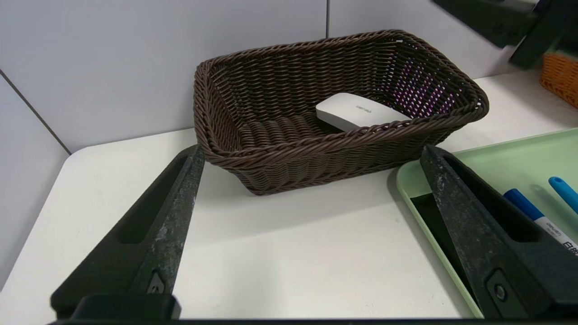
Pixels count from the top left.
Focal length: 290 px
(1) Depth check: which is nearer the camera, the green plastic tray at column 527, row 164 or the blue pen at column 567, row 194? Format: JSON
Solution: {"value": "blue pen"}
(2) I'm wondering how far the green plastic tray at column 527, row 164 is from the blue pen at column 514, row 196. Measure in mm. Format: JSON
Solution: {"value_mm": 74}
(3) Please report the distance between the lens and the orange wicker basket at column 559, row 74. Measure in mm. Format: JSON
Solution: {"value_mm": 433}
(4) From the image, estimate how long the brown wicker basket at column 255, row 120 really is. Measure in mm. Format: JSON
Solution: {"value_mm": 295}
